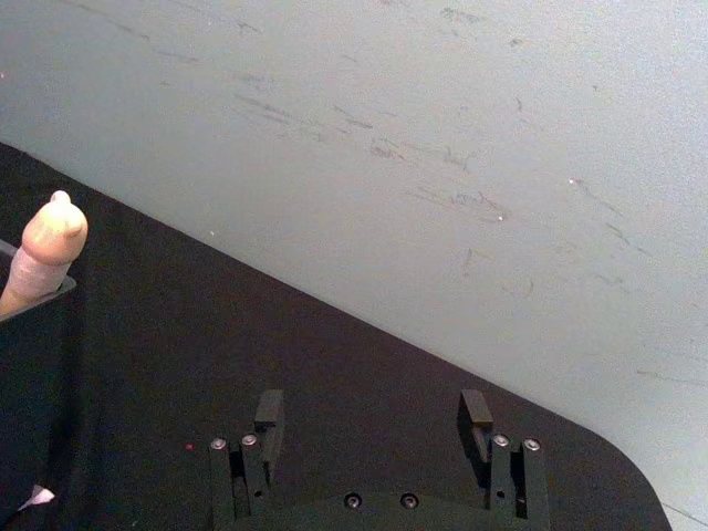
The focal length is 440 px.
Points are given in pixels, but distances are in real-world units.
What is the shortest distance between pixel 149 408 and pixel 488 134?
328 millimetres

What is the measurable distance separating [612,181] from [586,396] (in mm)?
210

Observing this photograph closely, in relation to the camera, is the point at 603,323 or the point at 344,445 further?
the point at 603,323

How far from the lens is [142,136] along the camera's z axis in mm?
455

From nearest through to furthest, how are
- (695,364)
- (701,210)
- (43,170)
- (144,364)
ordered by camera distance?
(144,364) < (701,210) < (695,364) < (43,170)

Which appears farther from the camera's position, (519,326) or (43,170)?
(43,170)

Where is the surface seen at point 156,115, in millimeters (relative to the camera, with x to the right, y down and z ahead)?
(-200, -154, 442)

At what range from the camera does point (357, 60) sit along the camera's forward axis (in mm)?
371

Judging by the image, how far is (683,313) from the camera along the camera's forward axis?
0.371 metres

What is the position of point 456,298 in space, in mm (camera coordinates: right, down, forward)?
(101, 31, 423)

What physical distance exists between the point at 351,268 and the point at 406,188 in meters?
0.099

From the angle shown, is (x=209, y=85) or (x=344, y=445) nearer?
(x=344, y=445)

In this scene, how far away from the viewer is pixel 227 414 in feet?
0.972

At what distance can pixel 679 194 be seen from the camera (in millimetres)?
339

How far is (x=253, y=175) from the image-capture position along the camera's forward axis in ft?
1.430

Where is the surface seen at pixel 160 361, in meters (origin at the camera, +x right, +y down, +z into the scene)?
(-0.139, 0.069, 0.315)

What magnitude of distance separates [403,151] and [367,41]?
0.312 feet

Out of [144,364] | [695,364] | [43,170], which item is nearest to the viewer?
[144,364]

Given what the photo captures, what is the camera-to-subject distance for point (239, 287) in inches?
16.66

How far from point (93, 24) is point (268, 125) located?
20.5 cm

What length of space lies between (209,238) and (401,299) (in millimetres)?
218

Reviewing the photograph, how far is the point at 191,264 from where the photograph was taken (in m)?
0.426

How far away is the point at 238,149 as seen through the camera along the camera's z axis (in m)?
0.431
